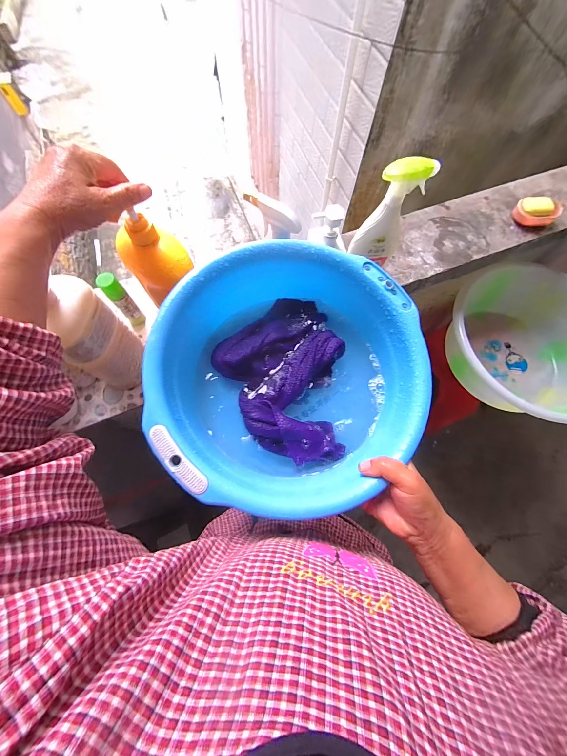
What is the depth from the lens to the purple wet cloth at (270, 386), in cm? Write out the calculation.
Opposite edges: (297, 299), (297, 466)
True size across the view ≈ 23.6 cm
Apparent size = 466 − 299 = 167 px
Focal length ≈ 280 px
Distance from the camera = focal length × true size / apparent size = 280 × 23.6 / 167 = 39.6 cm
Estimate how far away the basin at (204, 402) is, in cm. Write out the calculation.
Opposite edges: (142, 380), (431, 380)
True size across the view ≈ 38.1 cm
Apparent size = 431 − 142 = 289 px
Distance from the camera = focal length × true size / apparent size = 280 × 38.1 / 289 = 36.9 cm
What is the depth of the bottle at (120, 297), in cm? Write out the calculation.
Opposite edges: (98, 274), (145, 326)
True size across the view ≈ 13.5 cm
Apparent size = √((145 − 98)² + (326 − 274)²) = 70 px
Distance from the camera = focal length × true size / apparent size = 280 × 13.5 / 70 = 54.0 cm
